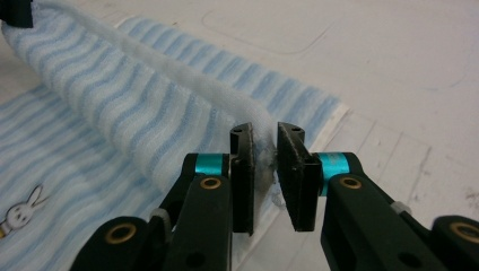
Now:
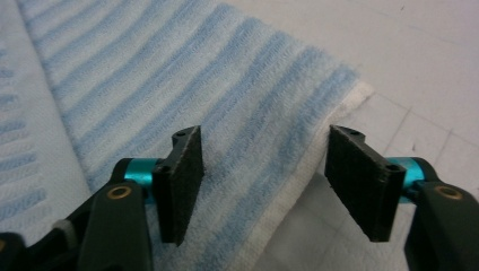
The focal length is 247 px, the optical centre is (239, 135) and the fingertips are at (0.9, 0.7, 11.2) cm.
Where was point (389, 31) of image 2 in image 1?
[360, 75]
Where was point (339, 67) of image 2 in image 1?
[328, 96]
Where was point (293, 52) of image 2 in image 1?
[300, 89]
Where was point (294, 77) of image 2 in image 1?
[302, 103]
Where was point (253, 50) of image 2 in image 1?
[275, 88]
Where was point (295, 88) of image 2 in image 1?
[304, 111]
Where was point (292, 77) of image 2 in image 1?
[301, 103]
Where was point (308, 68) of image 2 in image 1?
[310, 98]
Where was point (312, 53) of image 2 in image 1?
[311, 90]
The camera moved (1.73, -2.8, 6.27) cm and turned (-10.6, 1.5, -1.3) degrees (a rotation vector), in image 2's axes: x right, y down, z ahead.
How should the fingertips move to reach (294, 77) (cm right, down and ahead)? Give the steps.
In image 1: (302, 103)
Lens distortion: small
With the camera's turn undone = (302, 103) rotated by (10.6, -1.5, 1.3) degrees = (299, 57)
Shift in y = 57 − 77 = -20 px
Pixels from centre = 57 − 135 = -78 px
Depth = (focal length × move down − pixels from centre × move ahead) / shift = (247 × (-2.8) − (-78) × 6.27) / (-20) = (-691.6 − (-489.06)) / (-20) = -202.54 / (-20) = 10.1 cm
Right of the camera = (x − centre x) × depth / focal length = (294 − 239) × 10.1 / 247 = 2.2 cm
Down from the camera = (y − centre y) × depth / focal length = (77 − 135) × 10.1 / 247 = -2.4 cm
From the fingertips = (right, down, depth) − fingertips = (2.2, -2.4, 10.1) − (0.9, 0.7, 11.2) = (1.3, -3.1, -1.1) cm
Is that point where the fingertips would close? no
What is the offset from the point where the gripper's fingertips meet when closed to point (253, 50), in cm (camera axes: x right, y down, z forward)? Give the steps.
In image 1: (275, 88)
Lens distortion: small
With the camera's turn undone = (275, 88) rotated by (10.6, -1.5, 1.3) degrees = (272, 39)
Shift in x = 272 − 253 = 19 px
Pixels from centre = 272 − 239 = 33 px
Depth = (focal length × move right − pixels from centre × move ahead) / shift = (247 × 1.73 − 33 × 6.27) / 19 = (427.31 − 206.91) / 19 = 220.4 / 19 = 11.6 cm
Right of the camera = (x − centre x) × depth / focal length = (253 − 239) × 11.6 / 247 = 0.7 cm
Down from the camera = (y − centre y) × depth / focal length = (50 − 135) × 11.6 / 247 = -4.0 cm
From the fingertips = (right, down, depth) − fingertips = (0.7, -4.0, 11.6) − (0.9, 0.7, 11.2) = (-0.2, -4.7, 0.4) cm
Is that point where the fingertips would close? no
